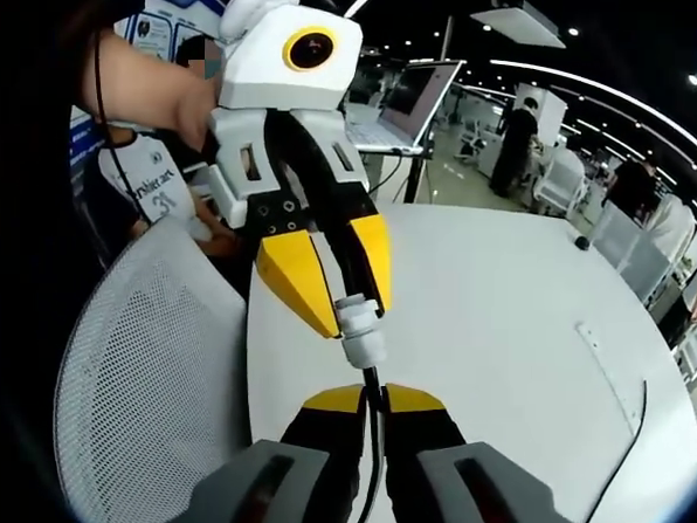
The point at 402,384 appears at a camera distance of twenty-six centimetres.
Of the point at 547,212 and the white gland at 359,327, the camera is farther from the point at 547,212.
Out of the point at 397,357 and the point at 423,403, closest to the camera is the point at 423,403.
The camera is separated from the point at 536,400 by twenty-three centimetres.
